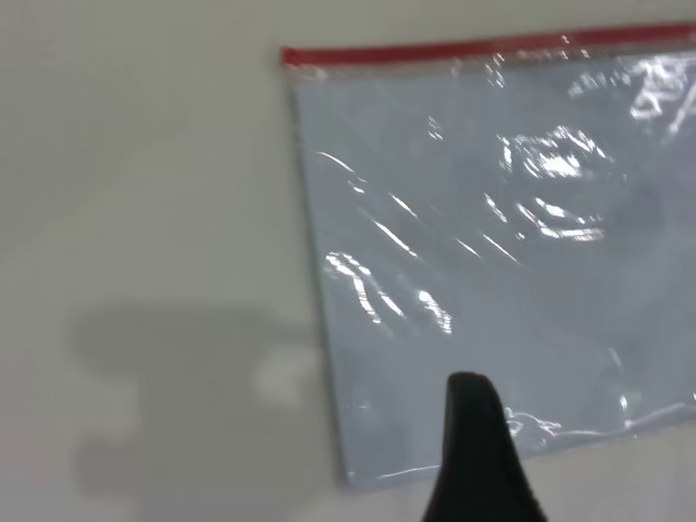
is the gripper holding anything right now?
doesn't look like it

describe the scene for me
A shiny plastic bag with a red strip along its top edge sits on a pale surface, running out of frame on the right. A dark gripper finger pokes in from the bottom, over the bag's lower edge. There's a soft shadow on the surface to the left.

The red zipper near [467, 49] — depth? [cm] No need to be exact. Leave out the unit.
39

Estimate the true distance between the red zipper near [467, 49] and point [447, 209]. [cm] No need to be exact. Leave out the unit.
10

Depth of point [273, 487] from the viewer? [cm] No need to be exact. Leave out the unit.
33

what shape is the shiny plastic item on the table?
flat and rectangular

